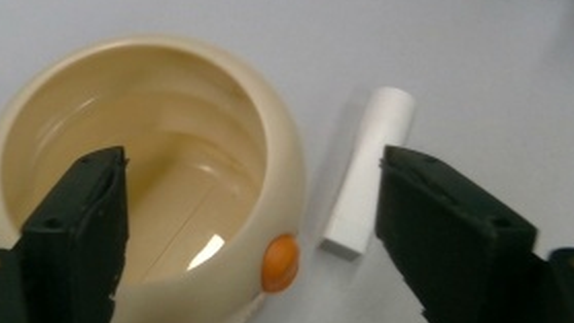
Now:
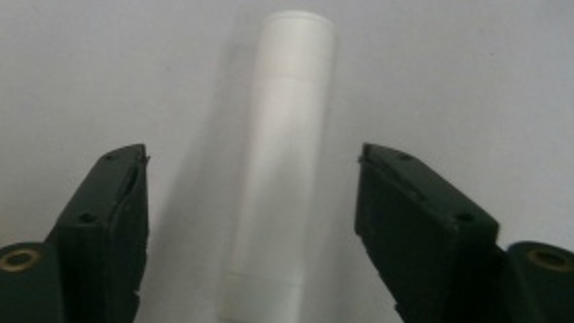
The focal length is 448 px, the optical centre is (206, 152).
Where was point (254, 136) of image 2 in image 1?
hidden
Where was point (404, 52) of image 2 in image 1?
[531, 151]
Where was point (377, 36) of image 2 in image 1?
[513, 138]
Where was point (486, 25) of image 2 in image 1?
out of view
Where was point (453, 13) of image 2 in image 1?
[567, 133]
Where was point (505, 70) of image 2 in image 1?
out of view
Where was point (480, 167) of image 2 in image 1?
out of view
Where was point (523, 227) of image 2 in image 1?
out of view
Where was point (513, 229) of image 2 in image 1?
out of view
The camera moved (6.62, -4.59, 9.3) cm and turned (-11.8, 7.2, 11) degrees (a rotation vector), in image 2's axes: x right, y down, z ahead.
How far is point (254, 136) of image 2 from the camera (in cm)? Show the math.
Same point in image 1: hidden, so can't triangulate
Depth by eye ~ 14.6 cm
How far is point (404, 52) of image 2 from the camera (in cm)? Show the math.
Same point in image 1: (531, 151)
Lens distortion: small
With the camera's turn undone = (531, 151) rotated by (11.8, -7.2, -11) degrees = (447, 7)
Parallax in y = 7 - 52 = -45 px
Pixels from centre = 7 - 152 = -145 px
Depth = (focal length * move down - pixels from centre * move ahead) / parallax = (448 * (-4.59) - (-145) * 9.3) / (-45) = (-2056.32 - (-1348.5)) / (-45) = -707.82 / (-45) = 15.7 cm
